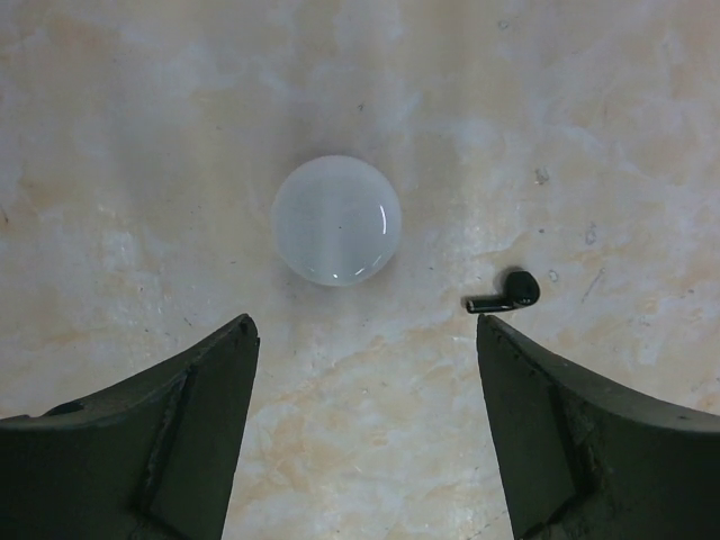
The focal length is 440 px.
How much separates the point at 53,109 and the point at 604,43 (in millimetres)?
213

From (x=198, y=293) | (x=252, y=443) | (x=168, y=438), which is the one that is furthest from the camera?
(x=252, y=443)

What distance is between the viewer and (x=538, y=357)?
110mm

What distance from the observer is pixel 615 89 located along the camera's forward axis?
18.3cm

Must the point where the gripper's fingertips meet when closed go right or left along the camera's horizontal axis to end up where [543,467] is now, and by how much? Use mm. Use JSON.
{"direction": "right", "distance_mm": 37}

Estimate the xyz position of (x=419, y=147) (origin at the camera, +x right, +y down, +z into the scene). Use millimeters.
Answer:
(22, -50, 177)

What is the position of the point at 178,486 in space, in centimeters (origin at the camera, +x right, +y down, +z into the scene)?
(-3.7, 4.3, 8.7)

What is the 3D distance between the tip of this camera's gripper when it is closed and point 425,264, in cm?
5.4

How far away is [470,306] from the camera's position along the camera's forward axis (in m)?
0.20

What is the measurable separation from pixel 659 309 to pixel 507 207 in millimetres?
101

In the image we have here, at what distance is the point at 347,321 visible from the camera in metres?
0.19

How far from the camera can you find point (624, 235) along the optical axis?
20.3 cm

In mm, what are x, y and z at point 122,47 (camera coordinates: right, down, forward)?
(-85, -78, 152)

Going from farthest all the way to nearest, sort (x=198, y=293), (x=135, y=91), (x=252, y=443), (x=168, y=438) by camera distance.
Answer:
1. (x=252, y=443)
2. (x=198, y=293)
3. (x=135, y=91)
4. (x=168, y=438)

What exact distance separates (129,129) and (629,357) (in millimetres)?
249

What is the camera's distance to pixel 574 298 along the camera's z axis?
20.8cm

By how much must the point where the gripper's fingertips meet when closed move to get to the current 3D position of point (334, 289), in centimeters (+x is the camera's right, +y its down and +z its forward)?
(-1.4, -1.1, 3.9)

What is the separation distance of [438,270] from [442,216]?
0.078 feet

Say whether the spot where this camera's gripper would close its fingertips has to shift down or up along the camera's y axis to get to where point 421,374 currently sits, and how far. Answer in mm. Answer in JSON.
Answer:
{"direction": "down", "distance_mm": 29}

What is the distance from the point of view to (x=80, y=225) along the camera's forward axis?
0.17m

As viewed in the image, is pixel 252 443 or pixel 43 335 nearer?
pixel 43 335

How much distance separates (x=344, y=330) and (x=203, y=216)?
76 millimetres

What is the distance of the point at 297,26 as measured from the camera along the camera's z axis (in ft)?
0.52

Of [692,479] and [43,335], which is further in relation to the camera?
[43,335]

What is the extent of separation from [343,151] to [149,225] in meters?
0.08

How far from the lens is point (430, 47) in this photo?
6.61 inches

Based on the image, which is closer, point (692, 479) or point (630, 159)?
point (692, 479)
